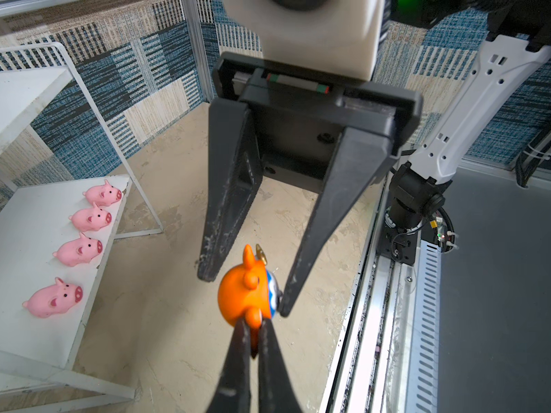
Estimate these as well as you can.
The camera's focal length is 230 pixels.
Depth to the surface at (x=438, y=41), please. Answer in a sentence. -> Its depth is about 55.1 cm.
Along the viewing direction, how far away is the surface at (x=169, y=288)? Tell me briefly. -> Depth: 44.4 cm.
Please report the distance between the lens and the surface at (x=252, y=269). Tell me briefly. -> About 10.0 cm from the camera.
